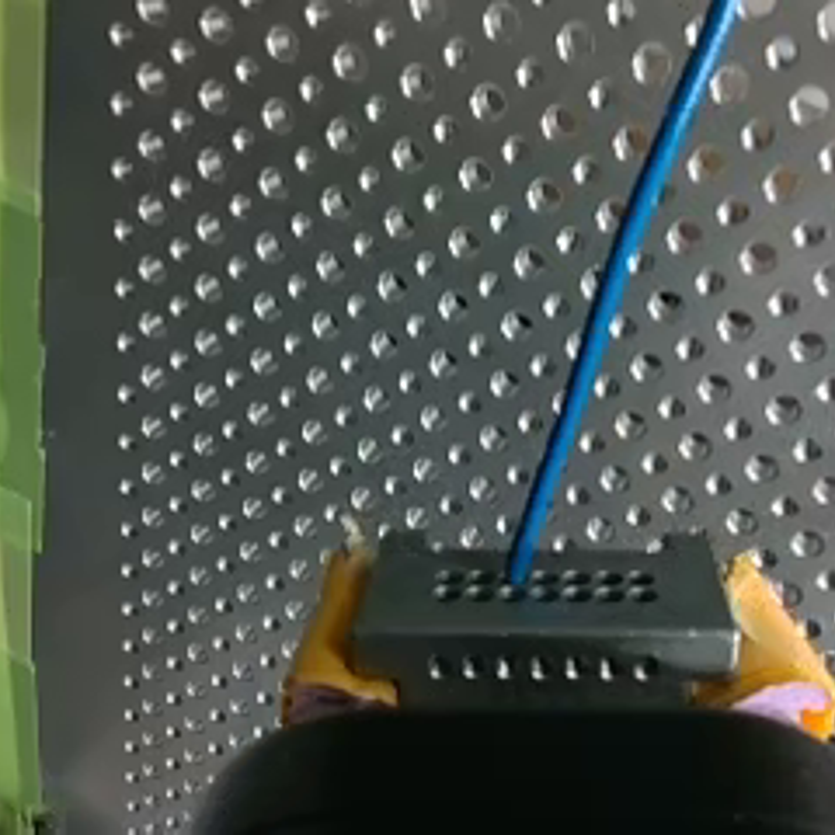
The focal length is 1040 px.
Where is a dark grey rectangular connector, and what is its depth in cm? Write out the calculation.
Location: (600, 634)
Edge pixels: (356, 622), (732, 622)
Apparent size = 732 - 356 = 376 px
True size ~ 4.2 cm
Depth = focal length * true size / apparent size = 1040 * 4.2 / 376 = 11.6 cm
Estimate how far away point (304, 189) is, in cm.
30.6
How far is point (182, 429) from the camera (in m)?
0.36
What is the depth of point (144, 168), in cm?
31.8
